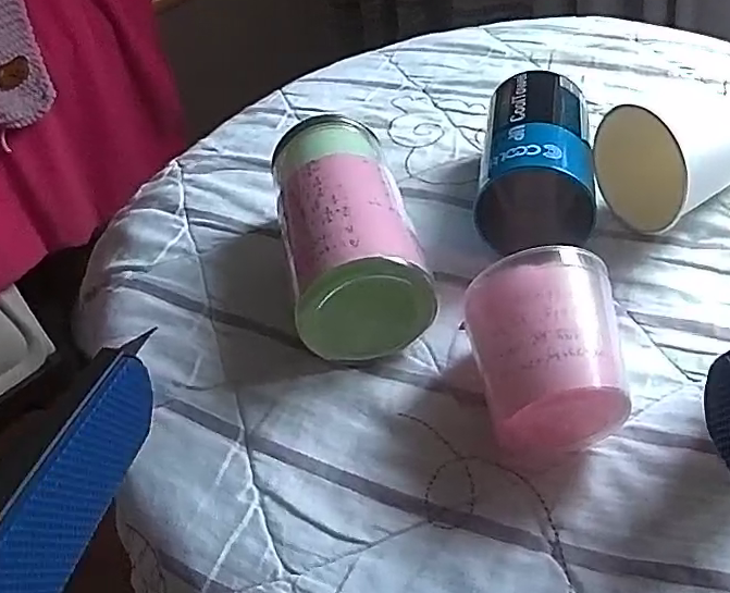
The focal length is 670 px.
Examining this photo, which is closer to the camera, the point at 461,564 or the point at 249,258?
the point at 461,564

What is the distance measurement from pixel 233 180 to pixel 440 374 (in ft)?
0.725

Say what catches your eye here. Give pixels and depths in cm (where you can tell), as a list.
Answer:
- clear pink cup (546,347)
- blue can-shaped cup (536,167): 32.1 cm
- round table (527,544): 24.7 cm

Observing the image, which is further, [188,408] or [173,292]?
[173,292]

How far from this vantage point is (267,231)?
407mm

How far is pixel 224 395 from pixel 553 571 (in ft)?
0.566

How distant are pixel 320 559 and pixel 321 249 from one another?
135 mm

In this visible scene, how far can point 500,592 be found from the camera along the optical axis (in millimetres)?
234

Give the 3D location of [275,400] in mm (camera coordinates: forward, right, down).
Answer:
(316, -42, 50)

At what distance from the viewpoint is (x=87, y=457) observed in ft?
0.316

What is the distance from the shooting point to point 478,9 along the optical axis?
3.820ft

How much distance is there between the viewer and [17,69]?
35.30 inches

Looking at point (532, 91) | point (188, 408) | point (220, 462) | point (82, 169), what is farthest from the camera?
point (82, 169)

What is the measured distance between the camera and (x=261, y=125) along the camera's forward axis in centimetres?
50.1

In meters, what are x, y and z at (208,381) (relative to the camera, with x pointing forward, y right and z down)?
(0.330, -0.078, 0.044)

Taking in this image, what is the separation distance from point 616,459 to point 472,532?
0.222 ft

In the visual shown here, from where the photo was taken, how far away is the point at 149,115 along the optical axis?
3.670 ft

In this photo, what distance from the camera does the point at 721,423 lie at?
0.103 metres
